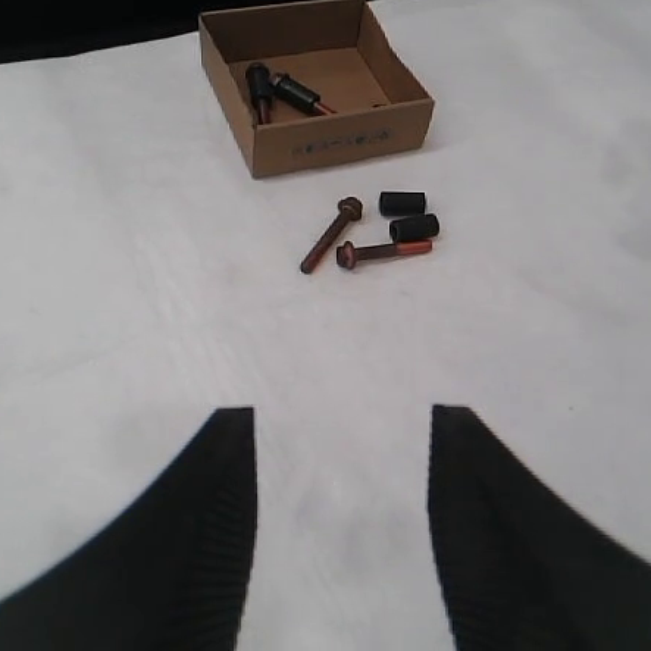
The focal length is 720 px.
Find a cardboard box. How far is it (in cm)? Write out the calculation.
Position in the image: (328, 44)
Edge pixels: (218, 97), (405, 66)
Span in the image = sqrt((405 - 218)^2 + (97 - 66)^2) = 190 px
Physical span ≈ 15.3 cm
Distance = focal length * physical span / span in the image = 720 * 15.3 / 190 = 58.0 cm
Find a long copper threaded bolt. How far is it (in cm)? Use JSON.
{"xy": [351, 209], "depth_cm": 52.0}
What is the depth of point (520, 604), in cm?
7.0
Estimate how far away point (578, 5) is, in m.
0.736
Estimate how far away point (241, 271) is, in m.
0.491
